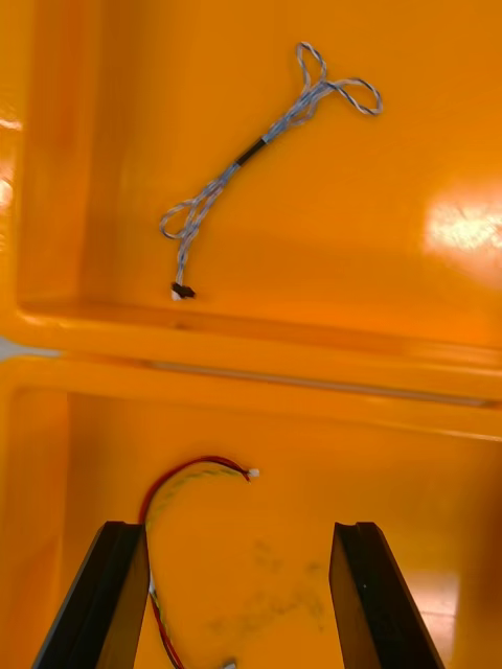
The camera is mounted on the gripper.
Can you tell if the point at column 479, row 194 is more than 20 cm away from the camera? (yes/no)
Yes.
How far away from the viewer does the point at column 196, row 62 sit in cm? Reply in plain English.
Approximately 23 cm.
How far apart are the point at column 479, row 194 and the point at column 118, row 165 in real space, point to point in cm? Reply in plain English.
Best guess: 21 cm.
